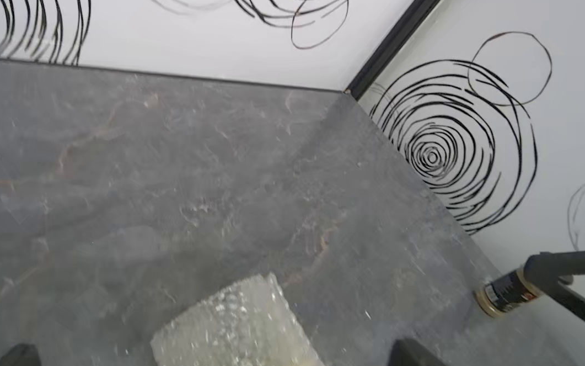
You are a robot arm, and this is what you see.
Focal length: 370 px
nearer the camera, the spot at pixel [220, 356] or the spot at pixel [204, 268]: the spot at pixel [220, 356]
nearer the camera, the spot at pixel [232, 98] or the spot at pixel [190, 305]: the spot at pixel [190, 305]
viewer distance to the spot at pixel [282, 305]: 288 millimetres
spatial distance the spot at pixel [36, 139] to the spot at pixel [130, 318]: 194 millimetres
estimated depth of the spot at pixel [36, 139]: 330 millimetres
